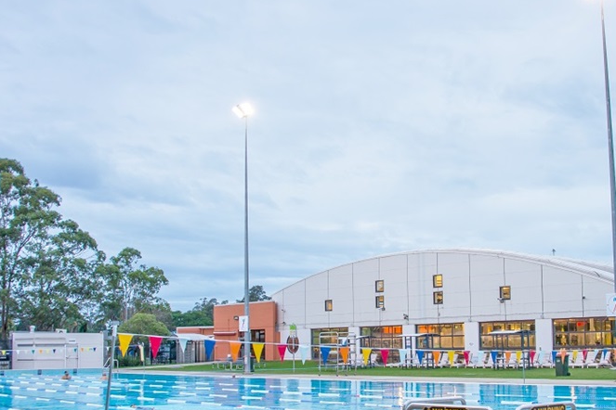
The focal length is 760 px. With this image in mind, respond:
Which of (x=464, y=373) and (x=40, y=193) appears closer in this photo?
(x=464, y=373)

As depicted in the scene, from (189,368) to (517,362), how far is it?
23449mm

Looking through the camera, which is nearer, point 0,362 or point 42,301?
point 0,362

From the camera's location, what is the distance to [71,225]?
2997 inches

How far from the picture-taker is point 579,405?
19.7 meters

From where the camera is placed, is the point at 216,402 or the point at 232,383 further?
the point at 232,383

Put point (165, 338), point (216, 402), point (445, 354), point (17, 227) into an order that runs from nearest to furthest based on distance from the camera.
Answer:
point (165, 338), point (216, 402), point (445, 354), point (17, 227)

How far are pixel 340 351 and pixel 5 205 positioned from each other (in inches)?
1719

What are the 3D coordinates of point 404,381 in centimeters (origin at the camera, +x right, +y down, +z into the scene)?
(420, 772, 3259)

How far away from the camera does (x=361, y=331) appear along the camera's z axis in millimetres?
52225

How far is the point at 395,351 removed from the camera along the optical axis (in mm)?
46908

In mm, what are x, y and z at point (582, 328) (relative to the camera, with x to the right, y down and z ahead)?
(15103, 6815, 40451)

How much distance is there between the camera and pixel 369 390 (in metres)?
28.2

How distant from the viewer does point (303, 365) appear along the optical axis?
52507 mm

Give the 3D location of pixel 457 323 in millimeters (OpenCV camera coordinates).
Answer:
(9342, 7400, 46660)

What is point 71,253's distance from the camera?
75.5m

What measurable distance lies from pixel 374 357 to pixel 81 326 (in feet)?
139

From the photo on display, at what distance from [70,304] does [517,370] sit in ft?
160

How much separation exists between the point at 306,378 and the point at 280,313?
20478mm

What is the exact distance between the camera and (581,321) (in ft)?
133

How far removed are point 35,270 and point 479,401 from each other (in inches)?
2305

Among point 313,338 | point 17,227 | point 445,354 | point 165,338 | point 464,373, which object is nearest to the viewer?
point 165,338

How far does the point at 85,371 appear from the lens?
58983 mm
